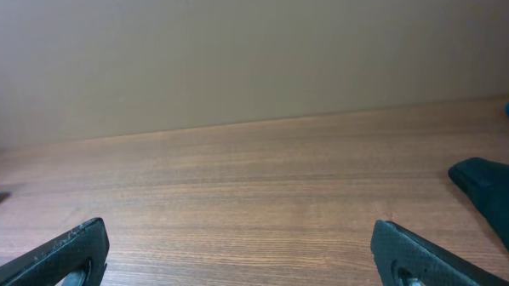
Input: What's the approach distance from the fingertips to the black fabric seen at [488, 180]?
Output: 18.8cm
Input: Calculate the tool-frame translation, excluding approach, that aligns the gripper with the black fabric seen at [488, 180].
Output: right: 27.2cm, down: 10.6cm
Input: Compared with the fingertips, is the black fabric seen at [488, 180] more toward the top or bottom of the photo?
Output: top
